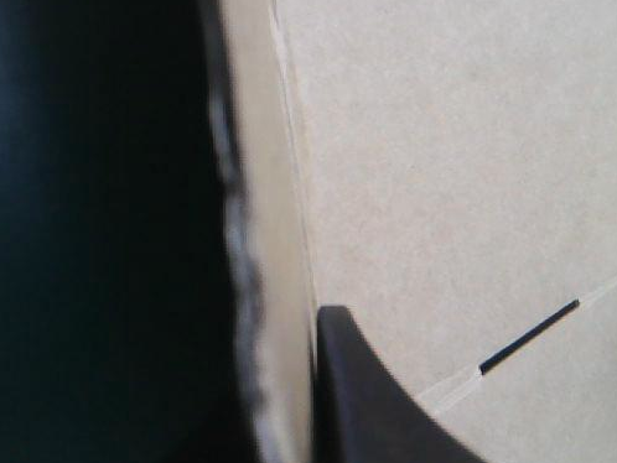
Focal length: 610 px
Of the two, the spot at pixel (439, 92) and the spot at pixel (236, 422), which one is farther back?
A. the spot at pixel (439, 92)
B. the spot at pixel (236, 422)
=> A
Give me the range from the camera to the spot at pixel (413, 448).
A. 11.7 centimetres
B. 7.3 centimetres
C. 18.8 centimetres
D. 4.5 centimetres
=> B
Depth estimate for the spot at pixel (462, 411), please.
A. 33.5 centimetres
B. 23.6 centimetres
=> B
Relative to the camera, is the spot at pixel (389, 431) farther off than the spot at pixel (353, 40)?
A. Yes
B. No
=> B
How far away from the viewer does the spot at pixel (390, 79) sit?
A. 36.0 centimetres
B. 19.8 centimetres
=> B
